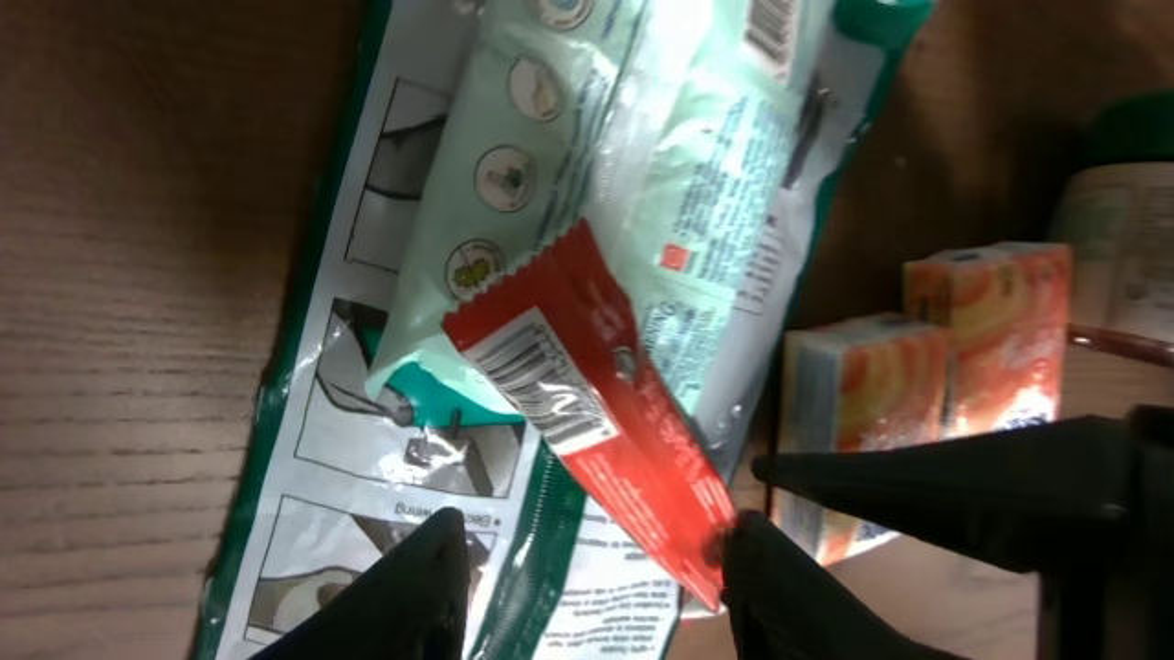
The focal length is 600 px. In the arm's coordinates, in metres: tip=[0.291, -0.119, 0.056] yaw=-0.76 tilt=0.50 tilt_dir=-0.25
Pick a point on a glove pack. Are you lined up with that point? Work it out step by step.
Glove pack: at (332, 461)
Spot straight below the gripper: (490, 425)
Gap right in the picture ~ -0.036 m
Gap up in the picture ~ -0.004 m
Picture right, in the arm's axes = (cos(yaw), sin(yaw)) = (cos(-0.76), sin(-0.76)) = (0.725, -0.689)
Picture up, in the arm's axes = (-sin(yaw), cos(yaw)) = (0.689, 0.725)
Move = gap right * picture right + gap up * picture up = -0.036 * (0.725, -0.689) + (-0.004) * (0.689, 0.725) = (-0.029, 0.022) m
New position = tip + move = (0.291, -0.119) + (-0.029, 0.022) = (0.262, -0.097) m
Distance to move = sqrt((-0.029)**2 + 0.022**2) = 0.036 m
Lined up (within 0.02 m)? 0.036 >= 0.02, so no
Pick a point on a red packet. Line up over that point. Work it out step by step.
Red packet: at (628, 426)
Spot straight below the gripper: (490, 425)
Gap right in the picture ~ 0.019 m
Gap up in the picture ~ 0.009 m
Picture right, in the arm's axes = (cos(yaw), sin(yaw)) = (cos(-0.76), sin(-0.76)) = (0.725, -0.689)
Picture up, in the arm's axes = (-sin(yaw), cos(yaw)) = (0.689, 0.725)
Move = gap right * picture right + gap up * picture up = 0.019 * (0.725, -0.689) + 0.009 * (0.689, 0.725) = (0.020, -0.007) m
New position = tip + move = (0.291, -0.119) + (0.020, -0.007) = (0.311, -0.126) m
Distance to move = sqrt(0.020**2 + (-0.007)**2) = 0.021 m
Already lined up (within 0.02 m)? 0.021 >= 0.02, so no
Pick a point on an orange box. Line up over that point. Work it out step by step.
Orange box: at (936, 349)
Spot straight below the gripper: (490, 425)
Gap right in the picture ~ 0.137 m
Gap up in the picture ~ 0.009 m
Picture right, in the arm's axes = (cos(yaw), sin(yaw)) = (cos(-0.76), sin(-0.76)) = (0.725, -0.689)
Picture up, in the arm's axes = (-sin(yaw), cos(yaw)) = (0.689, 0.725)
Move = gap right * picture right + gap up * picture up = 0.137 * (0.725, -0.689) + 0.009 * (0.689, 0.725) = (0.106, -0.088) m
New position = tip + move = (0.291, -0.119) + (0.106, -0.088) = (0.397, -0.207) m
Distance to move = sqrt(0.106**2 + (-0.088)**2) = 0.138 m
Already lined up (within 0.02 m)? 0.138 >= 0.02, so no
